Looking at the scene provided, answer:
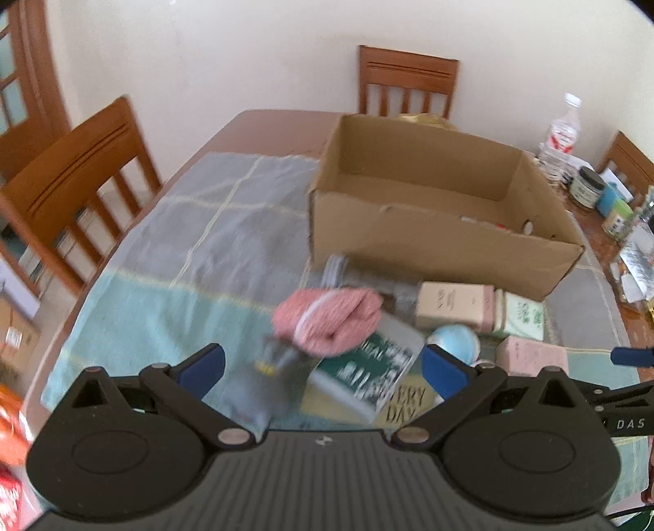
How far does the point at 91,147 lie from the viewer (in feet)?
1.520

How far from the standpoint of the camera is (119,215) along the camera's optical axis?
1.552 m

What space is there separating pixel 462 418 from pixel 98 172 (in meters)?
0.724

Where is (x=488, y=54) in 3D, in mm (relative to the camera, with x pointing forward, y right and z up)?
(811, 638, 854)

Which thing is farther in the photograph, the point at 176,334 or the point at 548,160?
the point at 548,160

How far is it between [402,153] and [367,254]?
217mm

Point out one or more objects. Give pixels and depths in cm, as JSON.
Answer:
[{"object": "pink rolled sock", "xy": [327, 319], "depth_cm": 20.8}, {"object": "cardboard box", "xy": [433, 241], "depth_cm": 26.2}, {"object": "checked cloth", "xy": [196, 245], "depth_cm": 35.6}, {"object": "dark green book", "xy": [368, 372], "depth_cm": 22.0}]

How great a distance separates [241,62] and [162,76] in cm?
42.2

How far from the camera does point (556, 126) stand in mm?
394

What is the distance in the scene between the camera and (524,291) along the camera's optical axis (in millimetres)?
292

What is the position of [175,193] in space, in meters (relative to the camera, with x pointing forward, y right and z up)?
(0.431, -0.236, 0.129)

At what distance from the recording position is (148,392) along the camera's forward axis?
7.8 centimetres

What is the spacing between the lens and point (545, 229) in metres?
0.310

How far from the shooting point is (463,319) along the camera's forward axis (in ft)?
0.847

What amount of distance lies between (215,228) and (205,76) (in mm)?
1125

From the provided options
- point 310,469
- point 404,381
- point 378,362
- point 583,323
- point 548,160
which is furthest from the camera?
point 548,160

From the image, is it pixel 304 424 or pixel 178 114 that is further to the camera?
pixel 178 114

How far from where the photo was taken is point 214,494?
0.133ft
